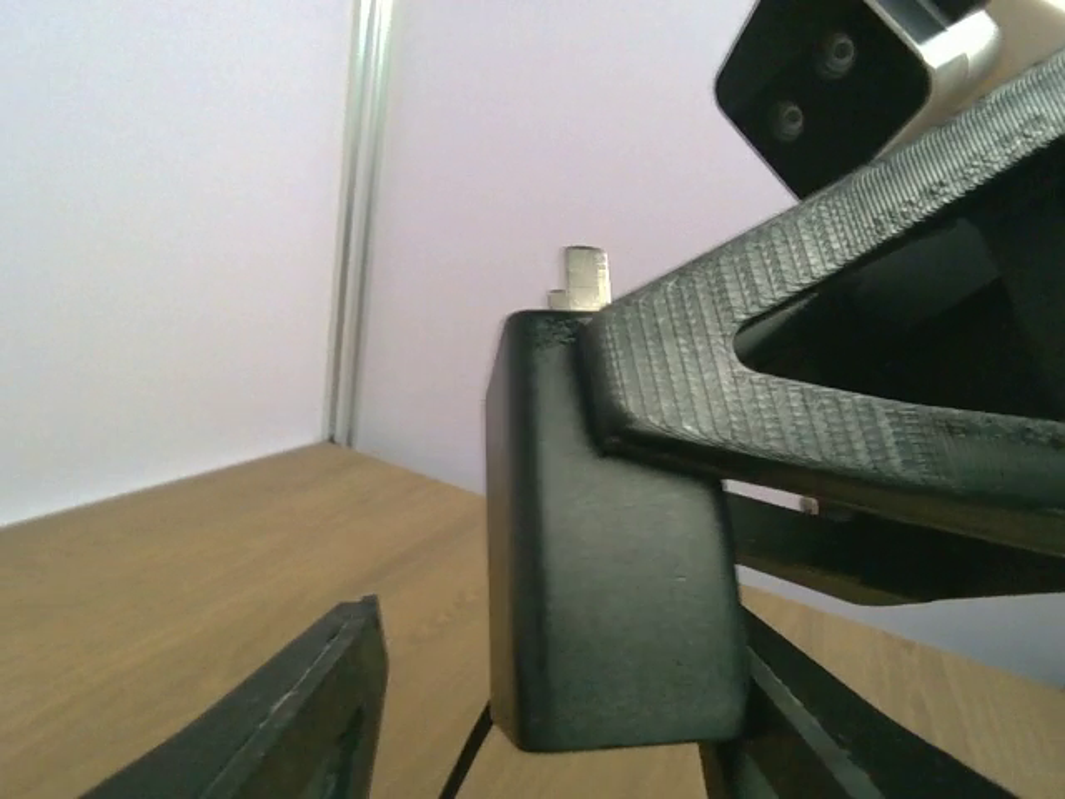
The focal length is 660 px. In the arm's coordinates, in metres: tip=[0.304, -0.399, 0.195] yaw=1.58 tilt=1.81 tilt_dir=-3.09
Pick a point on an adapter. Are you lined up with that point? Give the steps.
Adapter: at (608, 550)
Where the gripper would land if lowered vertically: (535, 640)
Offset right in the image ≈ 0.005 m
Offset up in the image ≈ -0.021 m (measured in the arm's xy plane; from this camera angle, the point appears above the landing spot)
Image right, in the arm's axes = (cos(yaw), sin(yaw)) = (cos(1.58), sin(1.58)) = (-0.009, 1.000)
Image up, in the arm's axes = (-sin(yaw), cos(yaw)) = (-1.000, -0.009)
Move = offset right × image right + offset up × image up = 0.005 × (-0.009, 1.000) + (-0.021) × (-1.000, -0.009) = (0.021, 0.005) m
Target = tip + move = (0.304, -0.399) + (0.021, 0.005) = (0.325, -0.394) m
Distance to move = √(0.021² + 0.005²) = 0.022 m
Lined up (within 0.02 m)? 0.022 ≥ 0.02, so no
